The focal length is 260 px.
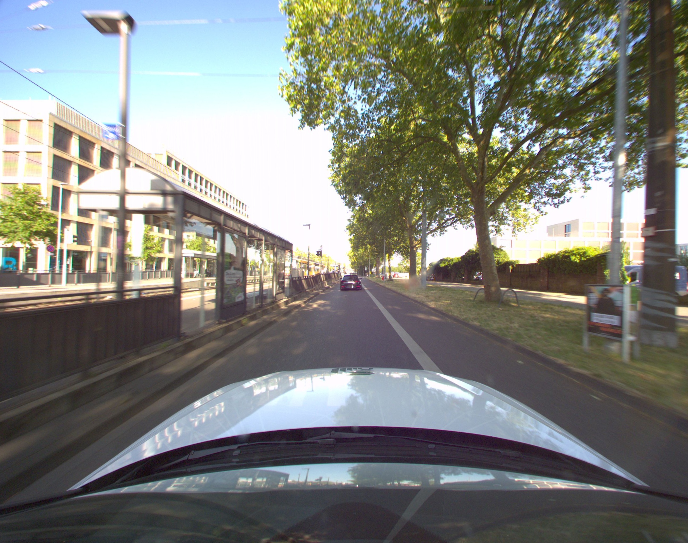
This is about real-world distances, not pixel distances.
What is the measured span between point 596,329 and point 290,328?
638cm

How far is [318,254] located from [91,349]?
78.0 feet

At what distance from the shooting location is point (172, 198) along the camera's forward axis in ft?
14.6

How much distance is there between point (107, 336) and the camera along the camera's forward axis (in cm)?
317

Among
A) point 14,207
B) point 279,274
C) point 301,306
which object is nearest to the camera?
point 279,274

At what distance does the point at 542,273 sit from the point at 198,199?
24.3m

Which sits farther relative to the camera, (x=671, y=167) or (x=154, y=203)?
(x=671, y=167)

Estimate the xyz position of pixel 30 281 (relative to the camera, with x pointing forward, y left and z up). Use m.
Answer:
(14.41, 17.81, -0.63)

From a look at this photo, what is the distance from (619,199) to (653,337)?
3220mm

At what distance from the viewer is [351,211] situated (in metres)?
12.5

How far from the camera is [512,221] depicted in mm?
25488

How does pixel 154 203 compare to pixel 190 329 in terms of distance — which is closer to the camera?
pixel 154 203

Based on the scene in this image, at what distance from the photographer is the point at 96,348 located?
3.02 meters

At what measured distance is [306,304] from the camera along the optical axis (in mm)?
12254

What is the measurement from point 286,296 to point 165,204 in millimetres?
7281

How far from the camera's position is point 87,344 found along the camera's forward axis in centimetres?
289

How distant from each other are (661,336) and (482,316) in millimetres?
3471

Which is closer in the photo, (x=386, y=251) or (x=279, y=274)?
(x=279, y=274)

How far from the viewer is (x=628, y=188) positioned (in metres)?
13.4

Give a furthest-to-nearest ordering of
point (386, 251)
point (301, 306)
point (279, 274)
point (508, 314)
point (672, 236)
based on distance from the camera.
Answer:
1. point (386, 251)
2. point (301, 306)
3. point (279, 274)
4. point (508, 314)
5. point (672, 236)

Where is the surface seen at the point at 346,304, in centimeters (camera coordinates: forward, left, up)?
(1203, 11, -159)

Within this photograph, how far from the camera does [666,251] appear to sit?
5.27m

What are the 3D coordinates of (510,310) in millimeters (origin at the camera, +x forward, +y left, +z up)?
(9410, -5888, -1455)
